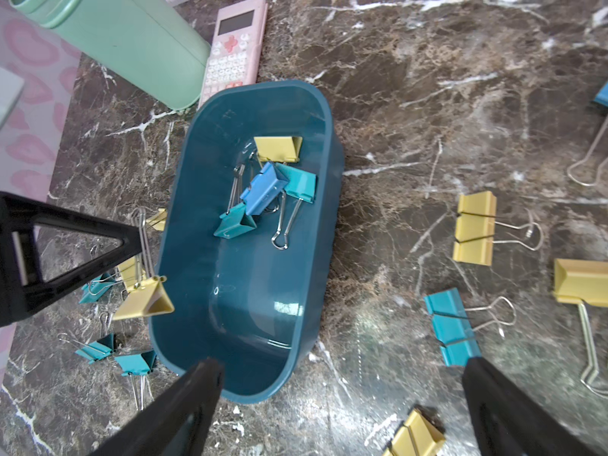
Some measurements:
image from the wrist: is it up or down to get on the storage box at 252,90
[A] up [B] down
[A]

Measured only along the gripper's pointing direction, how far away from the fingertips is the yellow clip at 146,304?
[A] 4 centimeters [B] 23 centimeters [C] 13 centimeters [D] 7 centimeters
[D]

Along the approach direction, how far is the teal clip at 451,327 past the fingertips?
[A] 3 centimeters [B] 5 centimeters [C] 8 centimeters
[C]

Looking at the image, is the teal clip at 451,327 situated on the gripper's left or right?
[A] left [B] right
[B]

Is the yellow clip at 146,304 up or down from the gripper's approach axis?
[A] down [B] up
[A]

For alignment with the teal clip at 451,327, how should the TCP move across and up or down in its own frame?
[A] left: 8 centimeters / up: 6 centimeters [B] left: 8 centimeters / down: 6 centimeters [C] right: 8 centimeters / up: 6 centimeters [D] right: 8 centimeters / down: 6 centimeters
[D]

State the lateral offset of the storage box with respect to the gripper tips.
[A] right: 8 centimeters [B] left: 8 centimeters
[B]

